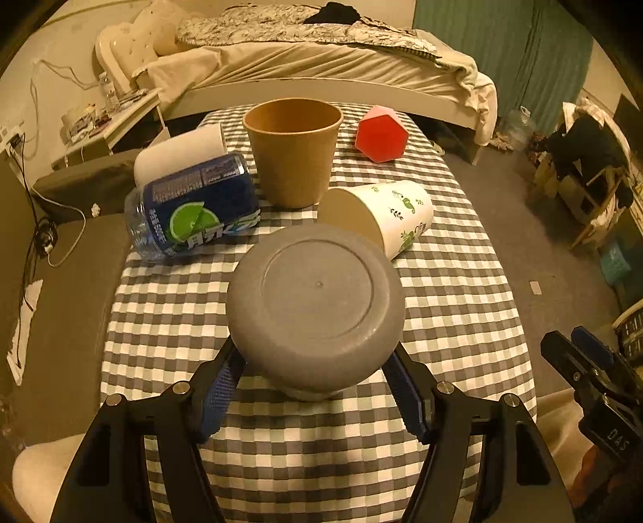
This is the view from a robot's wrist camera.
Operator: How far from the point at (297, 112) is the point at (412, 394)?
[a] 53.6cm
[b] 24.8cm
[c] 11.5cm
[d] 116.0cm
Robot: [b] 24.8cm
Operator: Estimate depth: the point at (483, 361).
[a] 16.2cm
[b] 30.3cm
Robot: [a] 16.2cm
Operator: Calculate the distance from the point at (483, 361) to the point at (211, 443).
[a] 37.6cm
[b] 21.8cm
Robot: [b] 21.8cm
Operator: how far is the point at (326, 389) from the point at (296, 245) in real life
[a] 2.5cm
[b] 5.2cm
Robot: [b] 5.2cm
